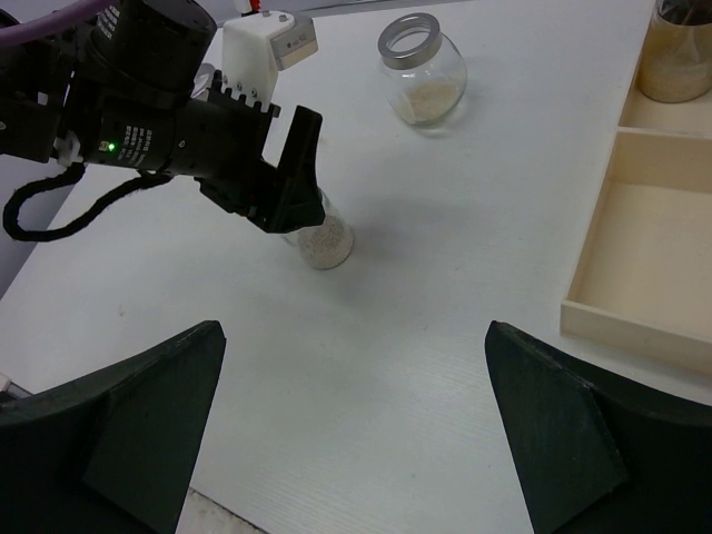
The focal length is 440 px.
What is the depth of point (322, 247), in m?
0.466
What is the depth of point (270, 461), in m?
0.419
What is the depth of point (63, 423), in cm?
7.0
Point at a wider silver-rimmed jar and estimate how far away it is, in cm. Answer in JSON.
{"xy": [425, 69], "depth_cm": 46.5}
